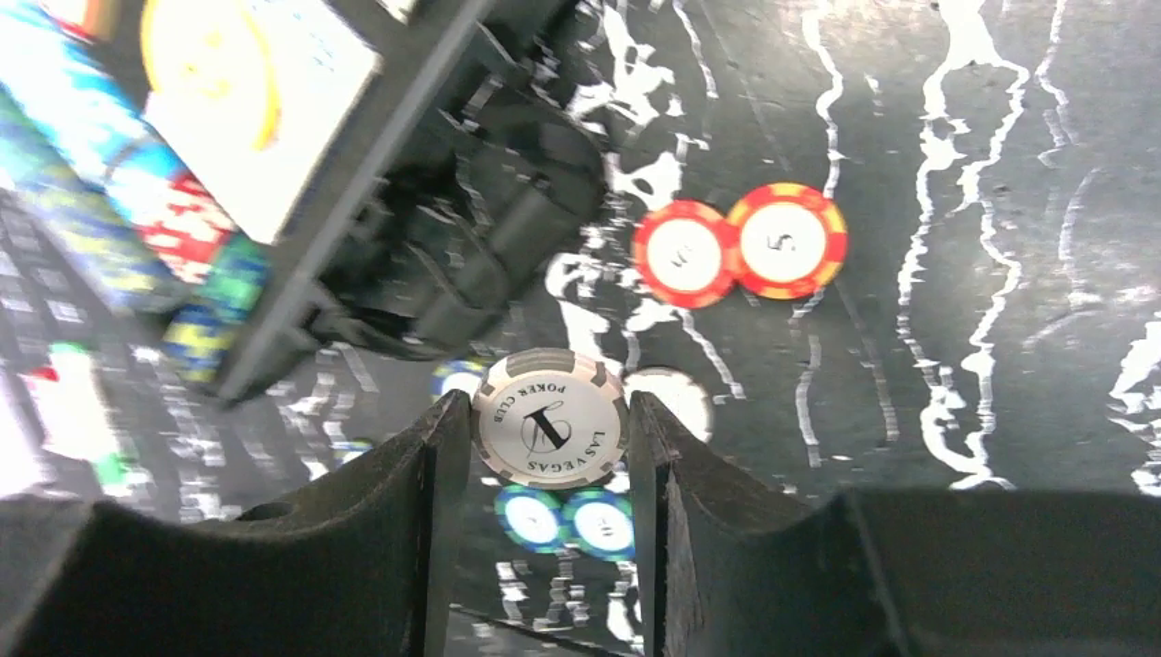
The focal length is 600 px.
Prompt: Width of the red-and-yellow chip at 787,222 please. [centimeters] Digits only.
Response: 3.5

